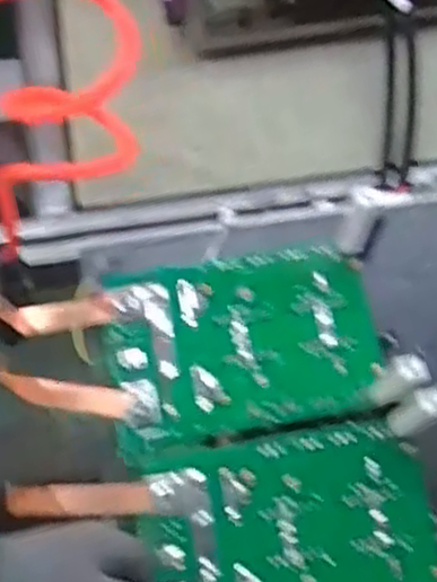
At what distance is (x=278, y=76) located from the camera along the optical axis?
0.73 meters

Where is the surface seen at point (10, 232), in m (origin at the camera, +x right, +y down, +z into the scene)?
(-0.173, -0.049, 0.686)

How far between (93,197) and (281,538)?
34.8 cm

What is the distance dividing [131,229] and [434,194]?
0.26 meters

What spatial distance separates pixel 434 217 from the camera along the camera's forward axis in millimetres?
691

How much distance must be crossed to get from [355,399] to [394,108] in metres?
0.33

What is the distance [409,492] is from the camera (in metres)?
0.50

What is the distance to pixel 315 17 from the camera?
0.73 metres

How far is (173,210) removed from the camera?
0.70 meters

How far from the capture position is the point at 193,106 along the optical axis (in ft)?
2.38

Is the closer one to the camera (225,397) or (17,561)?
(17,561)

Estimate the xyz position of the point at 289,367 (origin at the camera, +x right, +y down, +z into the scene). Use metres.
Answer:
(0.045, 0.047, 0.514)

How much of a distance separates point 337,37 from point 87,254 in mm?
298

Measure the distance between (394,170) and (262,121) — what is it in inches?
4.89

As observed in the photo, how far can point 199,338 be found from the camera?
523 millimetres

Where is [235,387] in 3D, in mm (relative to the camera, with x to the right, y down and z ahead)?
(11, 59, 512)

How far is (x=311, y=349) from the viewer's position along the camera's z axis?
517 millimetres

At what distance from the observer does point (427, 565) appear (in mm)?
480

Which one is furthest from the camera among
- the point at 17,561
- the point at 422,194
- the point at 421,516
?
the point at 422,194

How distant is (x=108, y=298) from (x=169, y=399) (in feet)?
0.25

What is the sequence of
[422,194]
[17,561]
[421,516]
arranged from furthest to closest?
[422,194]
[421,516]
[17,561]

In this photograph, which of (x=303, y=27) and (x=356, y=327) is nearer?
(x=356, y=327)

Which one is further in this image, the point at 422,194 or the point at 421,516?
the point at 422,194
